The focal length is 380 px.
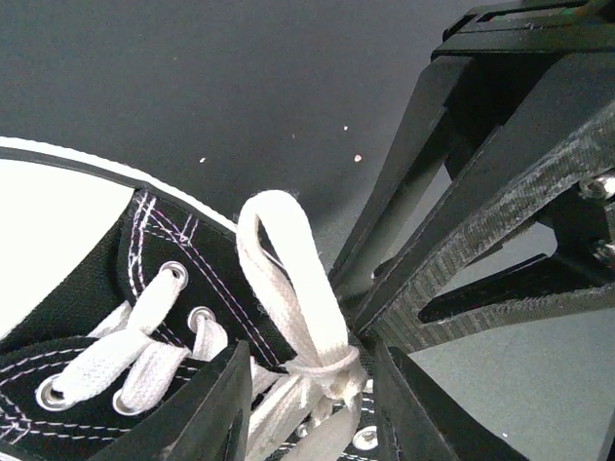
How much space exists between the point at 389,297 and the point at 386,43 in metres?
0.194

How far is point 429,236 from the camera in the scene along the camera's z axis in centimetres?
8.7

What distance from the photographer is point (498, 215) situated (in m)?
0.078

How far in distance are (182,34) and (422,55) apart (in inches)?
5.83

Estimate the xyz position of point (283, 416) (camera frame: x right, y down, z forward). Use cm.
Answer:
(-0.6, 4.7, 9.5)

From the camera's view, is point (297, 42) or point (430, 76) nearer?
point (430, 76)

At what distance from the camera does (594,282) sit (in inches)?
3.68

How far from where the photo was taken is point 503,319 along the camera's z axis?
3.85 inches

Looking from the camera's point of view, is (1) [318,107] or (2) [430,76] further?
(1) [318,107]

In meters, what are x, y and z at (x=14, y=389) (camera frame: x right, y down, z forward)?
(-0.069, 0.037, 0.089)

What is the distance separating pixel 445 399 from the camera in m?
0.064

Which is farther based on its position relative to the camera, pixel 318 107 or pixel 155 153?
pixel 318 107

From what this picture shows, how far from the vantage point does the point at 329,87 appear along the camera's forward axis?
0.204m

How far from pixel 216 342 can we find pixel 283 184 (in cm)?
8.8

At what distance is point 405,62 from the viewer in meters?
0.234

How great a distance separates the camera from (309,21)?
210 mm

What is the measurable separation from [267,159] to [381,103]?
0.082m

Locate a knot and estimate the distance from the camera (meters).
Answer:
(333, 373), 0.090 meters
